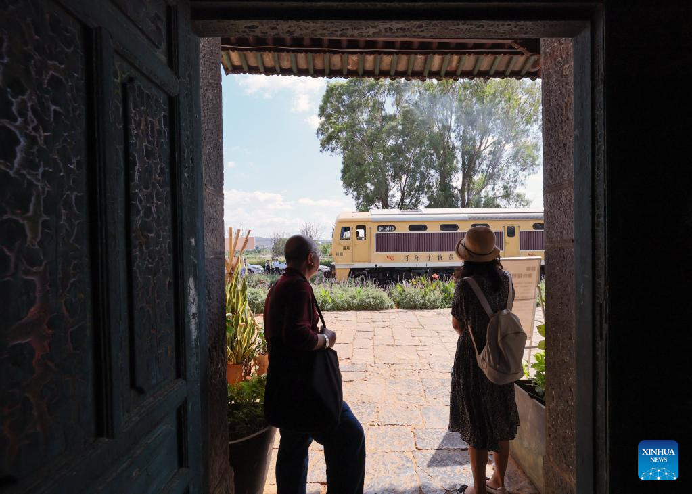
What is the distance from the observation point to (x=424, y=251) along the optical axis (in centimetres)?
1331

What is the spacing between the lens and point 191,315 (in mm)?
1237

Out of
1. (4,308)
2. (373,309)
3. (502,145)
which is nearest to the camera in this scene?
(4,308)

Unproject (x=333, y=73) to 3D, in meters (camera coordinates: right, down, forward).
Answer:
(-0.10, -1.44, 3.10)

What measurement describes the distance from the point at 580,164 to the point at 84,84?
1.52m

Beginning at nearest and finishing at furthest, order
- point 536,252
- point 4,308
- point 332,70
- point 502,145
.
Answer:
point 4,308 → point 332,70 → point 536,252 → point 502,145

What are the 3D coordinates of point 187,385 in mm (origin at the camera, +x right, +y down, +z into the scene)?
(-510, 446, 1201)

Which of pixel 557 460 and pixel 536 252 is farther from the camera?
pixel 536 252

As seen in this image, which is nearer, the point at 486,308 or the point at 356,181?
the point at 486,308

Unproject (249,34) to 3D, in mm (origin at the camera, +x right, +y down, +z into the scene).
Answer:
(-352, -772, 1357)

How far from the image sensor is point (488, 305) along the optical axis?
2092 millimetres

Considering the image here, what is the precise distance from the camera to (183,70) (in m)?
1.22

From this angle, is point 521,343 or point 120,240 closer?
point 120,240

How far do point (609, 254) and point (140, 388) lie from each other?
4.74 feet

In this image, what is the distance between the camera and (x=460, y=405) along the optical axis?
220 cm

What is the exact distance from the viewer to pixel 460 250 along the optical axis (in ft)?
7.43

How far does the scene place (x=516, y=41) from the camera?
7.65 ft

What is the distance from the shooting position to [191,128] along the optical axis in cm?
127

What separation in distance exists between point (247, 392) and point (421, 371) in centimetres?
289

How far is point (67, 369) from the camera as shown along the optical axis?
719 millimetres

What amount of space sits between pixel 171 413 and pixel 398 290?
913 centimetres

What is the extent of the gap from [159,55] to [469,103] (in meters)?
20.6

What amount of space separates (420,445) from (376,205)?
701 inches
